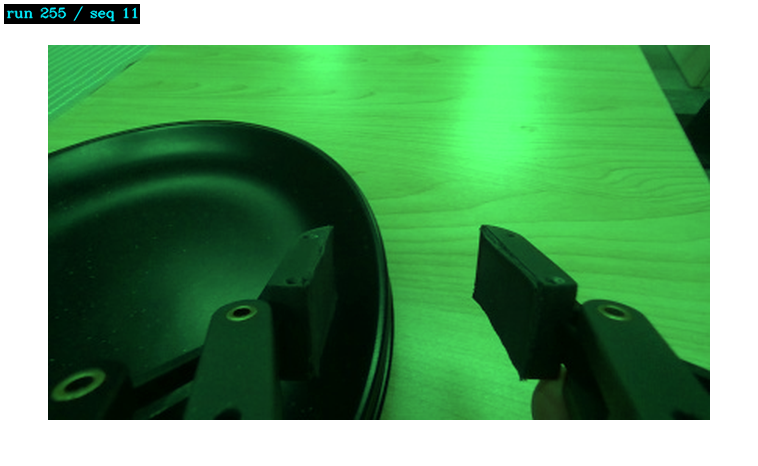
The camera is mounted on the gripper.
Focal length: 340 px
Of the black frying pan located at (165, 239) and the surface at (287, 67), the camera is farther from the surface at (287, 67).
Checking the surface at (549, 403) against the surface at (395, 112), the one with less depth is the surface at (549, 403).
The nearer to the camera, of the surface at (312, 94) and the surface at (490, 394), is the surface at (490, 394).
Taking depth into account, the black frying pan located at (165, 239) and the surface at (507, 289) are 0.175 meters apart.
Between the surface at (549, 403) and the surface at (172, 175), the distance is 0.212 meters.
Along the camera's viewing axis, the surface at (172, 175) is 0.197 meters out.
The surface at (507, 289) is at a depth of 0.083 meters.
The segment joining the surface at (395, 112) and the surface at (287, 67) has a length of 0.135 meters.
